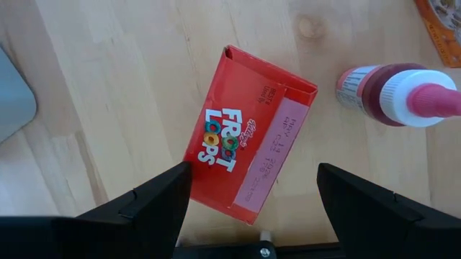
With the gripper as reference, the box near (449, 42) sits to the right.
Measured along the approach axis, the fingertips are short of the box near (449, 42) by 8.6 centimeters.
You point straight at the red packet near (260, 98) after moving 0.1 centimeters right and 3.6 centimeters up.
